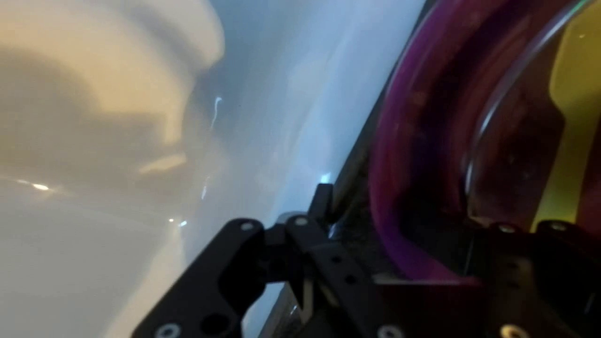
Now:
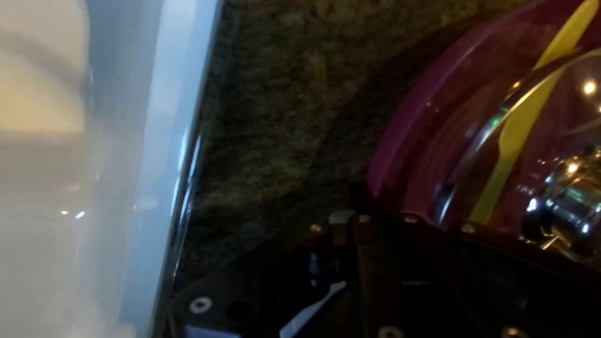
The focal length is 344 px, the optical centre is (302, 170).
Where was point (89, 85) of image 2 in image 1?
[212, 108]
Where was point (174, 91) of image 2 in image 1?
[328, 141]
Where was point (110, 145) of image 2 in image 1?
[219, 164]
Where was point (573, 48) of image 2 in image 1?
out of view
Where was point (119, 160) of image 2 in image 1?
[225, 179]
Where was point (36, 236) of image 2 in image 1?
[141, 237]
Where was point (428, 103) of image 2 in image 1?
moved
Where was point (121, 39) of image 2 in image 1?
[249, 71]
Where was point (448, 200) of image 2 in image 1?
moved
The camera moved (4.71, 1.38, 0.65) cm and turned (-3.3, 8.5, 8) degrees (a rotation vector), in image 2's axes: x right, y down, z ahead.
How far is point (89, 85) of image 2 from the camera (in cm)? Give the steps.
Match in image 1: (212, 108)
Lens distortion: small
Without the rotation = (212, 108) rotated by (3.3, -8.5, -8) degrees = (144, 101)
Parallax in x = 144 - 89 = 55 px
Pixels from centre = 144 - 302 = -158 px
Depth = (focal length * move right - pixels from centre * move ahead) / parallax = (344 * 4.71 - (-158) * 0.65) / 55 = (1620.24 - (-102.7)) / 55 = 1722.94 / 55 = 31.3 cm
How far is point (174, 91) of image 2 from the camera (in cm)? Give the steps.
Match in image 1: (328, 141)
Lens distortion: small
Without the rotation = (328, 141) rotated by (3.3, -8.5, -8) degrees = (271, 121)
Parallax in x = 271 - 174 = 97 px
Pixels from centre = 271 - 302 = -31 px
Depth = (focal length * move right - pixels from centre * move ahead) / parallax = (344 * 4.71 - (-31) * 0.65) / 97 = (1620.24 - (-20.15)) / 97 = 1640.39 / 97 = 16.9 cm
